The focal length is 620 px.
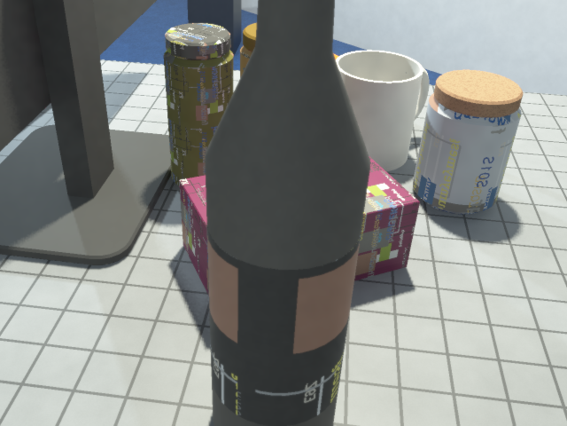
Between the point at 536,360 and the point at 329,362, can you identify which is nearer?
the point at 329,362

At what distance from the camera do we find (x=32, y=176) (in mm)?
590

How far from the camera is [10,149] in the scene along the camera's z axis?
2.136ft

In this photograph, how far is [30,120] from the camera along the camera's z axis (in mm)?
484

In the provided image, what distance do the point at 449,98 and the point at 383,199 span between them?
0.122 metres

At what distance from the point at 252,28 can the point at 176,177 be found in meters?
0.157

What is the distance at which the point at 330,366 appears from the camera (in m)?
0.326

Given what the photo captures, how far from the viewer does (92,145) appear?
54.8 centimetres

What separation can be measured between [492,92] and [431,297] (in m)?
0.187

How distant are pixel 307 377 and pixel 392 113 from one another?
1.163 ft

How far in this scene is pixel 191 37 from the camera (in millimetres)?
522

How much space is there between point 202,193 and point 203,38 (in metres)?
0.140

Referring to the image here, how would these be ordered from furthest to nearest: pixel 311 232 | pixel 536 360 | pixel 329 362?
pixel 536 360
pixel 329 362
pixel 311 232

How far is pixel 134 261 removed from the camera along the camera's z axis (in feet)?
1.665

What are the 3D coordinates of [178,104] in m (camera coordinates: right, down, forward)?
(-0.093, -0.096, 0.543)

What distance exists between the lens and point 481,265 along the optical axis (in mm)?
524

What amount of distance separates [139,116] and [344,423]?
1.541ft

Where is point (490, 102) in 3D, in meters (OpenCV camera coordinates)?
(0.173, -0.092, 0.521)

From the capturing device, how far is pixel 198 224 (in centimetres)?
46.0

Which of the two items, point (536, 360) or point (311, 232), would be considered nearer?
point (311, 232)

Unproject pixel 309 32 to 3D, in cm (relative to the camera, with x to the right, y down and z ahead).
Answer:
(1.0, -6.9, 23.7)

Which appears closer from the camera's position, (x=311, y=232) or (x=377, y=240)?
(x=311, y=232)

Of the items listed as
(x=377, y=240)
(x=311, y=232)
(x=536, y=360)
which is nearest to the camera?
(x=311, y=232)
